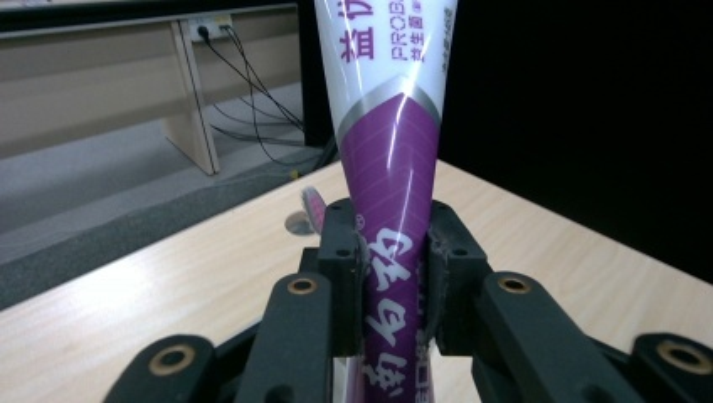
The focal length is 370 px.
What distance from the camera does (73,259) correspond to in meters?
1.276

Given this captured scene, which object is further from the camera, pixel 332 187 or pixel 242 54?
pixel 242 54

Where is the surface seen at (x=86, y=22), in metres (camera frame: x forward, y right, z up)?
(1.096, -0.814, 0.542)

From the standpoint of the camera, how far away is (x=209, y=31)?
55.18 inches

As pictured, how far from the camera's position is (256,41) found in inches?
61.28

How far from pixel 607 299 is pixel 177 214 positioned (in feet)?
4.963

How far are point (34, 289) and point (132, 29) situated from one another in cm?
92.4

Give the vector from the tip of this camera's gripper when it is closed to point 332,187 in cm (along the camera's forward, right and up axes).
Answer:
(40.8, -4.3, 2.6)

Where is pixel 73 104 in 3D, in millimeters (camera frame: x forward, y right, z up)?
(1245, -971, 331)

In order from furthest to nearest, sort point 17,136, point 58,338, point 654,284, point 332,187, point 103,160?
point 103,160, point 17,136, point 332,187, point 654,284, point 58,338

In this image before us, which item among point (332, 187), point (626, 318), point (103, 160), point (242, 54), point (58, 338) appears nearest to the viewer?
point (58, 338)

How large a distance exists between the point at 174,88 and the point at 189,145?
39.6 centimetres

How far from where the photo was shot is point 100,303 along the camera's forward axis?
347 mm

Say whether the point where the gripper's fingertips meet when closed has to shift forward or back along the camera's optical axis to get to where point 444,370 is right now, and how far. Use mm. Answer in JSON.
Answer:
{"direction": "forward", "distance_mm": 189}

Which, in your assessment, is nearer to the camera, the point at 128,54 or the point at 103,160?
the point at 128,54

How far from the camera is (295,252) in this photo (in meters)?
0.411

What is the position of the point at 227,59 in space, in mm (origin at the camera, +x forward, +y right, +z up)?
(1505, -526, 587)

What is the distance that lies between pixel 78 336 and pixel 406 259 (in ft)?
1.190

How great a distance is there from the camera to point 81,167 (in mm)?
1782

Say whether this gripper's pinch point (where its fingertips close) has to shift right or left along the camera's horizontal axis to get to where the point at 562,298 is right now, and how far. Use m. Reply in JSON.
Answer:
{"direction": "right", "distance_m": 0.198}

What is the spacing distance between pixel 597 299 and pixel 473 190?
0.203 metres

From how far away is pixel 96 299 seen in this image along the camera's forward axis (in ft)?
1.149

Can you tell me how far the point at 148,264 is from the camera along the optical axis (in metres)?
0.388

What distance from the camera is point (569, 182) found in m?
0.849

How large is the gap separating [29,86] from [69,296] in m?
1.194

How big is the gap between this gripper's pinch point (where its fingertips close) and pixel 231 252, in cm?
33.5

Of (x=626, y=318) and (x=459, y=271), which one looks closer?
(x=459, y=271)
